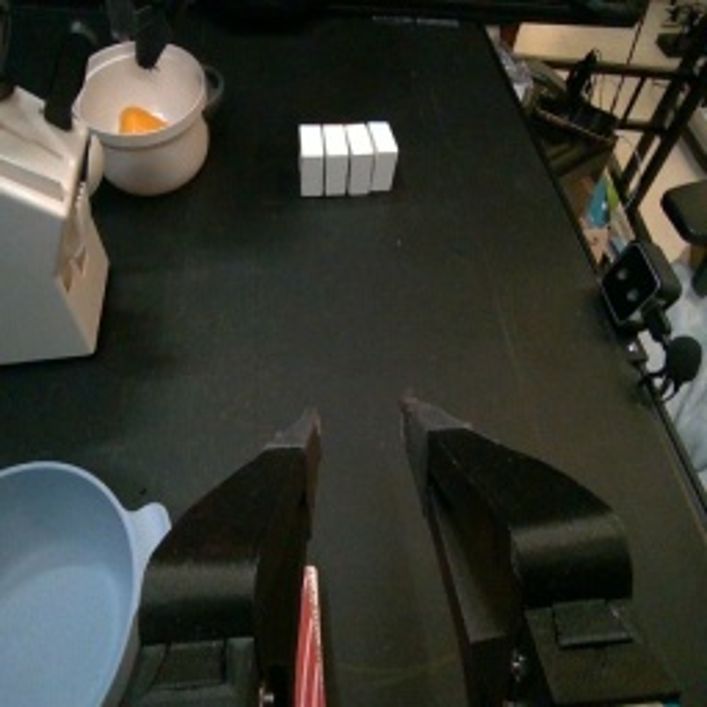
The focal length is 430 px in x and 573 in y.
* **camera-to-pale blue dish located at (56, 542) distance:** 11 inches.
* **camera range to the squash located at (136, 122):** 16 inches.
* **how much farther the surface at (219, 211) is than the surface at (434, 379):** 2 inches.
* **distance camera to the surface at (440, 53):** 23 inches.
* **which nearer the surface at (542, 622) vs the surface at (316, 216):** The surface at (542, 622).
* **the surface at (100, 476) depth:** 12 inches.
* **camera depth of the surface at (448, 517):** 4 inches.
